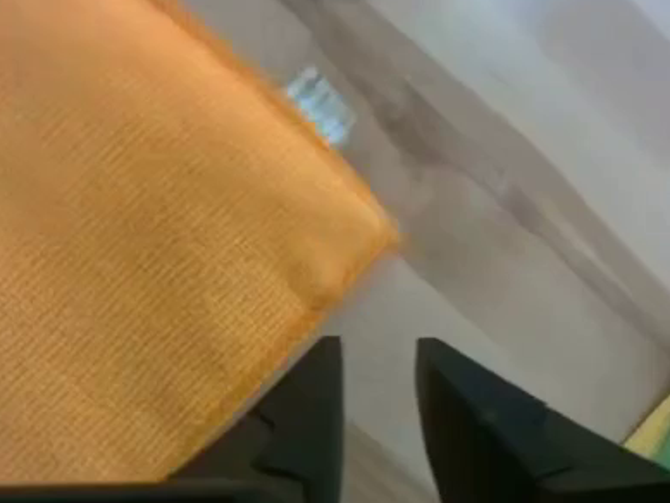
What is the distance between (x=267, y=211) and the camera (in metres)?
0.143

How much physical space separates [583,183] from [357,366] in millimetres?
102

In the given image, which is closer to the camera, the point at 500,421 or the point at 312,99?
the point at 500,421

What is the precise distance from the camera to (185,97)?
141 mm

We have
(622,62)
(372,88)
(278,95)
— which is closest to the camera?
(278,95)

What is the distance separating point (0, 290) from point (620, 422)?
0.189 meters

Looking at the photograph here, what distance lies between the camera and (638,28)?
207mm

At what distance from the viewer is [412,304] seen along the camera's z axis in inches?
6.79

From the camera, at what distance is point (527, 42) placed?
0.193 meters

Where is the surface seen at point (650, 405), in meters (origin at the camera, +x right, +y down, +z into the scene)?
(0.109, 0.053, 0.189)

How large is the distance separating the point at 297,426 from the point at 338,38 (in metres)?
0.139

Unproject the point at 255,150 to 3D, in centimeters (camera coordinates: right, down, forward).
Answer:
(-2.0, -2.5, 14.3)

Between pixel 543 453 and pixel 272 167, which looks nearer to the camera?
pixel 543 453

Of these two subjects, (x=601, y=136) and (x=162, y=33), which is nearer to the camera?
(x=162, y=33)

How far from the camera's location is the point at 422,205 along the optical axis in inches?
6.99

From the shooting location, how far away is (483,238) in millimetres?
182

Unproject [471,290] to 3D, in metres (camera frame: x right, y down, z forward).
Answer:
(0.044, 0.012, 0.178)

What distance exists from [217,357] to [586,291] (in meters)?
0.127

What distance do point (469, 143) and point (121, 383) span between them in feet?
0.415

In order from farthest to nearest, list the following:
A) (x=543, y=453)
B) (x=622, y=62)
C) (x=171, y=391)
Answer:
(x=622, y=62)
(x=171, y=391)
(x=543, y=453)

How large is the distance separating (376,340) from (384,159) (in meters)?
0.056

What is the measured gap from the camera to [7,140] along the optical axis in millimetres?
132

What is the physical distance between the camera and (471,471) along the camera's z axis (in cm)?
7.8
